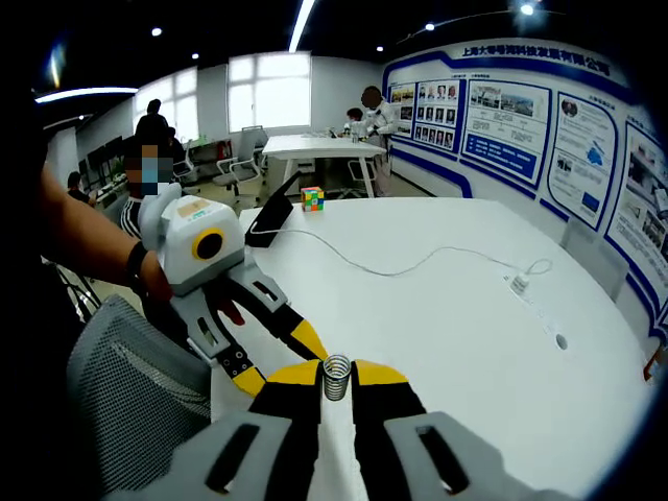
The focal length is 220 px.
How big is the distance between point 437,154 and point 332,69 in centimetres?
268.7

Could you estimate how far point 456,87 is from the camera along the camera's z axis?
1.879 metres

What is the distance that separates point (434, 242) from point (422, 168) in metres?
3.210

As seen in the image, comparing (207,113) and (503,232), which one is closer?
(503,232)

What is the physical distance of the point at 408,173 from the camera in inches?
140.80

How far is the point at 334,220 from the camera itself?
0.584 meters

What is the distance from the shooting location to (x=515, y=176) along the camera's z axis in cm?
159.1

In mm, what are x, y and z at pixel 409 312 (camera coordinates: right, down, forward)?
(114, 88, 332)

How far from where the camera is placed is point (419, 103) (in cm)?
270.8

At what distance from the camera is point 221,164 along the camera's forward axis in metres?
2.428

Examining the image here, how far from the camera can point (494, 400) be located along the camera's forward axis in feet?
0.634

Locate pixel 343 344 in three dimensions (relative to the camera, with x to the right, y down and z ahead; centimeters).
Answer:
(0.8, 11.9, 28.3)

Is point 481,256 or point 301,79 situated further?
point 301,79

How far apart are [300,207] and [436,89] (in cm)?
315.2

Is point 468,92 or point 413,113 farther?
point 413,113

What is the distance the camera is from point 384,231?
1.790ft

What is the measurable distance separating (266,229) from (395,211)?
390 millimetres

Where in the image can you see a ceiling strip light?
(302, 22)
